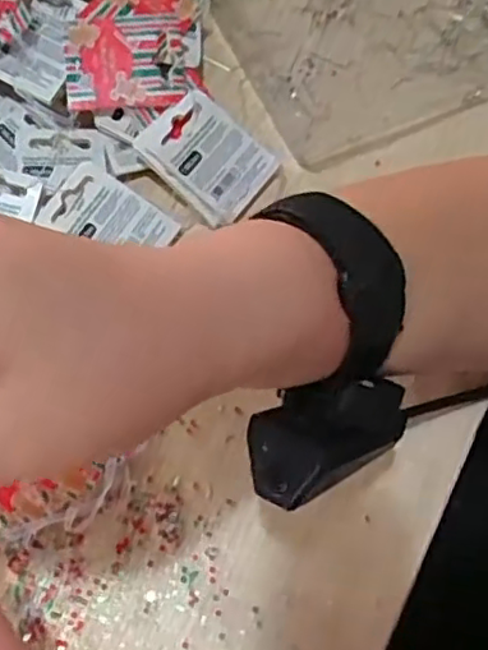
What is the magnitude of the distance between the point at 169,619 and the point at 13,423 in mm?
170

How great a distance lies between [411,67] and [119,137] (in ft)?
0.558

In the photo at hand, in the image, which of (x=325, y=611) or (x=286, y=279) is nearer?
(x=286, y=279)

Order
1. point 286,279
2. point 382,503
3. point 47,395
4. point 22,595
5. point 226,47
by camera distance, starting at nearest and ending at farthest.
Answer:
1. point 47,395
2. point 286,279
3. point 22,595
4. point 382,503
5. point 226,47

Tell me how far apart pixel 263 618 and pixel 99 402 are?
0.573 ft

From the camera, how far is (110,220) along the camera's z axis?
0.362m

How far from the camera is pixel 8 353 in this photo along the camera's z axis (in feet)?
0.551

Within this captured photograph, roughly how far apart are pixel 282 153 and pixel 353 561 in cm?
20.6

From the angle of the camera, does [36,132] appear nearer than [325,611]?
No

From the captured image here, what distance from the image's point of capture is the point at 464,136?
16.53 inches

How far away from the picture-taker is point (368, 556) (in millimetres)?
328

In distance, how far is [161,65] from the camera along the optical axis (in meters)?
0.380

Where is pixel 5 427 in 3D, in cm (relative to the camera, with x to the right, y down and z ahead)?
(-5.7, 2.5, 17.2)

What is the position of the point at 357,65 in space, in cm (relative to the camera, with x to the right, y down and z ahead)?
(6.1, -14.4, 42.2)

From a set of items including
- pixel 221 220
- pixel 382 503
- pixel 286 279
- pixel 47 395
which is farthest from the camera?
pixel 221 220

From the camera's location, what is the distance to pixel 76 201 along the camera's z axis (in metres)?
0.359

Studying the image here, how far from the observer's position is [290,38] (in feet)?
1.388

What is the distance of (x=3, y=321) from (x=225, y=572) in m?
0.192

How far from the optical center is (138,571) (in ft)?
1.028

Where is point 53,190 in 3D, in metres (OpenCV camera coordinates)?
(-0.095, -0.066, 0.359)

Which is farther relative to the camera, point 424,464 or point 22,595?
point 424,464

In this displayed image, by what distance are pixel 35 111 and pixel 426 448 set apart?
0.255 meters

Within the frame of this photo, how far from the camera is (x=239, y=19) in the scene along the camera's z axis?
421 millimetres
